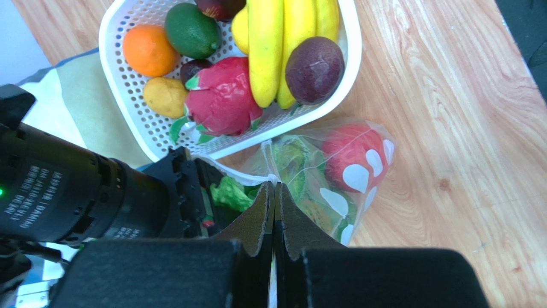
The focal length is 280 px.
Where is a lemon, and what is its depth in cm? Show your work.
Location: (164, 91)
Endpoints: (161, 114), (167, 78)
Size in the image = √((167 − 161)² + (114 − 78)²) = 36 px
Physical size ≈ 5.4 cm
Depth = focal length × physical size ÷ size in the image = 280 × 5.4 ÷ 36 = 42.0 cm
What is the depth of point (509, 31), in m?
0.270
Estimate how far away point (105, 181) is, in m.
0.161
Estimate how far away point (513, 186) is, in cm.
30.6
